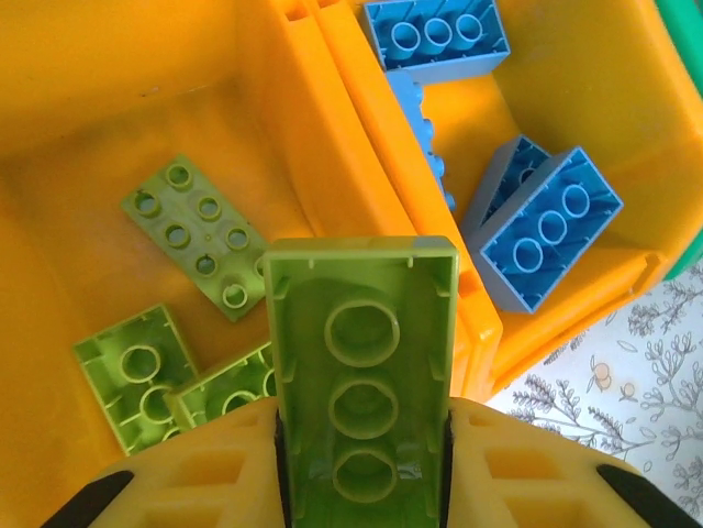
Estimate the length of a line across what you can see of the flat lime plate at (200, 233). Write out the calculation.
Real size ≈ 3.1 cm
Opposite edges: (177, 264), (235, 209)
Size in the image = √((235 - 177)² + (264 - 209)²) = 80 px
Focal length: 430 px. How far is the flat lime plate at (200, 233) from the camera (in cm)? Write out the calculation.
Distance = focal length × real size / size in the image = 430 × 3.1 / 80 = 16.7 cm
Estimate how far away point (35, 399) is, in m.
0.12
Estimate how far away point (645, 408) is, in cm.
22.9
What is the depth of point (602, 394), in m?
0.22
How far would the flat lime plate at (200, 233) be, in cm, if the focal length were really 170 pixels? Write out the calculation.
Distance = focal length × real size / size in the image = 170 × 3.1 / 80 = 6.6 cm
